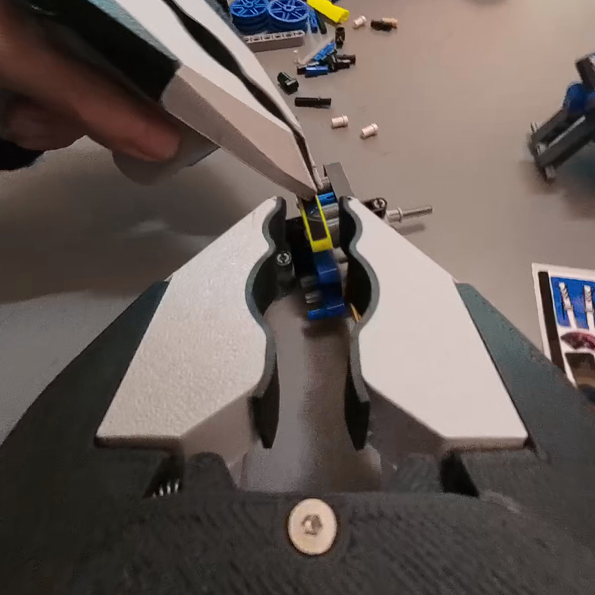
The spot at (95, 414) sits 7.1 centimeters from the camera.
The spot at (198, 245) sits 21.3 centimeters from the camera.
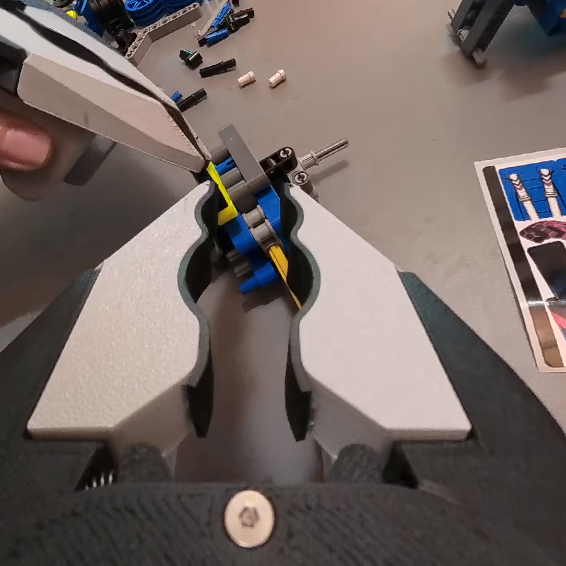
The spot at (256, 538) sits 5.7 centimeters from the camera.
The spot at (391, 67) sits 20.9 centimeters from the camera.
